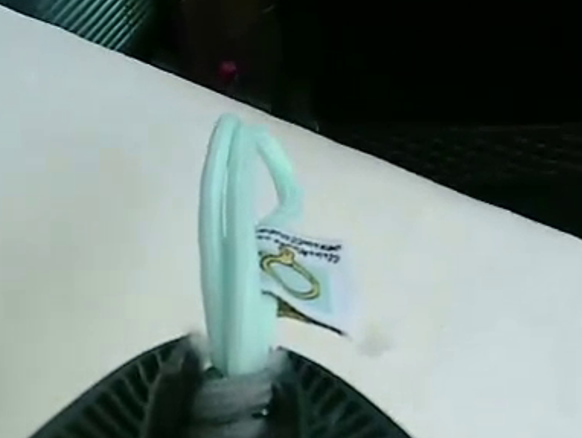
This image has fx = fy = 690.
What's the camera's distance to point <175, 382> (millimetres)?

Roughly 121 millimetres

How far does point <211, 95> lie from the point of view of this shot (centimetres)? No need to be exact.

Roughly 42 centimetres

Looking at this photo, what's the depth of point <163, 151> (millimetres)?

Roughly 387 millimetres

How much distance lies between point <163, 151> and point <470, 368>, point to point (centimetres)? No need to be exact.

Roughly 20 centimetres

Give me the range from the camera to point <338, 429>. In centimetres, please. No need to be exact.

Roughly 11 centimetres

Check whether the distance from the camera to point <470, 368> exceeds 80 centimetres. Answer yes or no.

No

